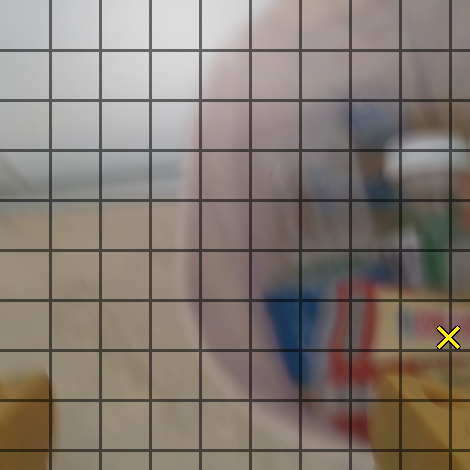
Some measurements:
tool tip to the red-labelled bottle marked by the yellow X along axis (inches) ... 2.6
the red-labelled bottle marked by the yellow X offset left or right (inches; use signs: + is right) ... 3.1
